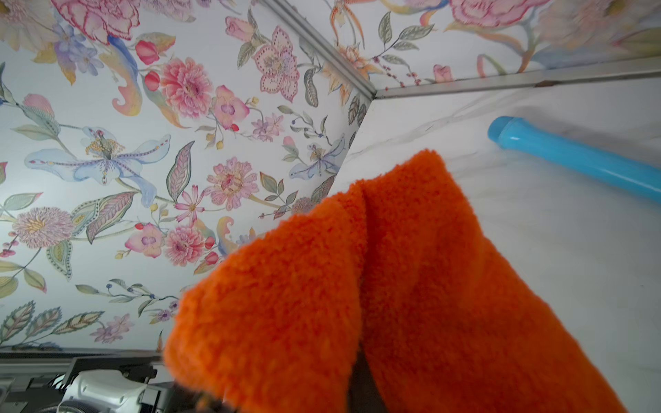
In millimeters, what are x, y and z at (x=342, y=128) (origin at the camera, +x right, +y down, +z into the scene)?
(69, -235, 830)

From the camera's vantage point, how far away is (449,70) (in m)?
0.540

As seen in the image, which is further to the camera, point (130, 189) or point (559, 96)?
point (130, 189)

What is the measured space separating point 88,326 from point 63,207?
32.4cm

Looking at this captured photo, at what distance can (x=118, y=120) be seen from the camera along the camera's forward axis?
0.546 m

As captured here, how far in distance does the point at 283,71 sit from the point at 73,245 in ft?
2.260

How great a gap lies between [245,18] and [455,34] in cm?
50.9

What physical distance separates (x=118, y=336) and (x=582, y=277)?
3.401 ft

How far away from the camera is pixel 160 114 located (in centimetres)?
58.0

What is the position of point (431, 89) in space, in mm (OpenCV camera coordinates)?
(284, -263, 602)

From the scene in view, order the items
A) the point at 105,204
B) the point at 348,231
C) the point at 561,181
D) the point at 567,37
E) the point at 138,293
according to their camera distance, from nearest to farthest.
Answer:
the point at 348,231
the point at 561,181
the point at 567,37
the point at 105,204
the point at 138,293

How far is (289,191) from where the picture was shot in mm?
803

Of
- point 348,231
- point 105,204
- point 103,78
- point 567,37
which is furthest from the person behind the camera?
point 105,204

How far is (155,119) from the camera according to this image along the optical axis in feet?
1.898

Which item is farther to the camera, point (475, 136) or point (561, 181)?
point (475, 136)

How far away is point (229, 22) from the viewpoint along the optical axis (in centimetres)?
59.3

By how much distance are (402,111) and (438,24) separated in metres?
0.209

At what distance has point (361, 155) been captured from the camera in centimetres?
71.6

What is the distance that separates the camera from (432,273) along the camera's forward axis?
0.084 m

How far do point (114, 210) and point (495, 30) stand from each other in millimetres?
909

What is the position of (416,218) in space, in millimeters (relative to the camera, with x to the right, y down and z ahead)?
(34, 7, 83)

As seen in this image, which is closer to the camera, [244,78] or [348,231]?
[348,231]

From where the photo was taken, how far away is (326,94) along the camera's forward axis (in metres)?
0.769
